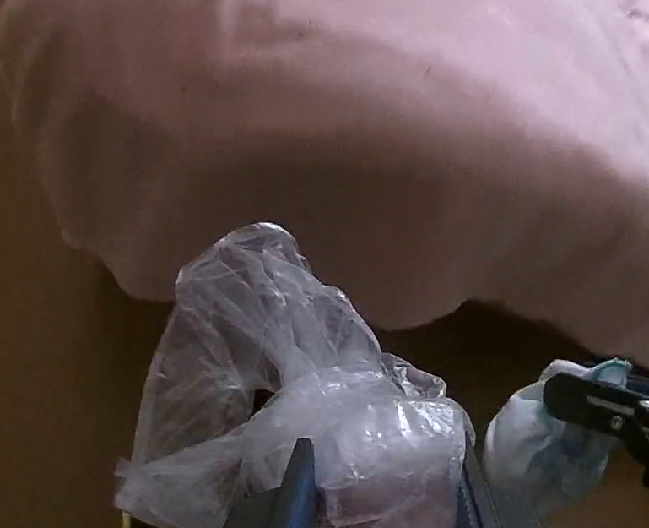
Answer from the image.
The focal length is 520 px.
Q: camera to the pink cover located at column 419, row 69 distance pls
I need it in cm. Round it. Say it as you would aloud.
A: thirty centimetres
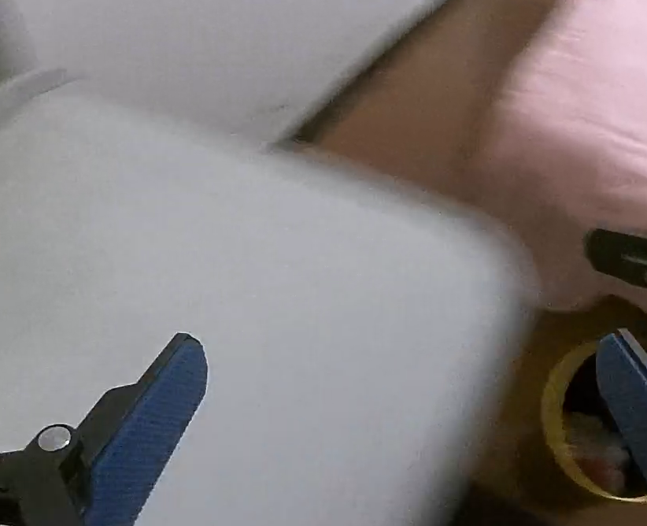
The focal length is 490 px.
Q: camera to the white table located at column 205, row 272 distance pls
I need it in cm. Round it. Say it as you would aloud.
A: twenty-three centimetres
